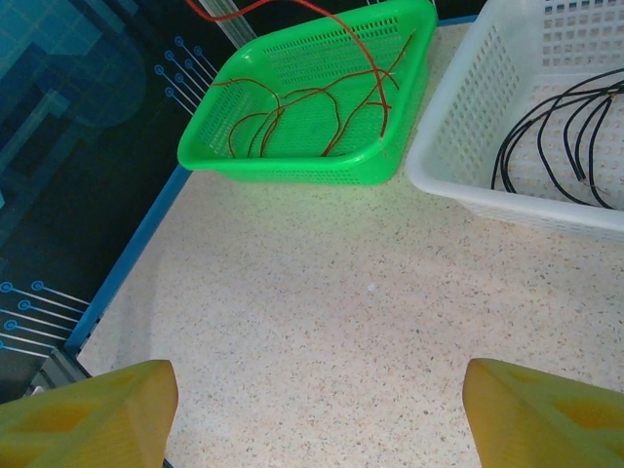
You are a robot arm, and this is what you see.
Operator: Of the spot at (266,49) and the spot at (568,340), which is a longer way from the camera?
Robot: the spot at (266,49)
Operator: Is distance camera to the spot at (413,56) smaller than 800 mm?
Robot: yes
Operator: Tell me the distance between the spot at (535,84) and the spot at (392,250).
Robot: 251 mm
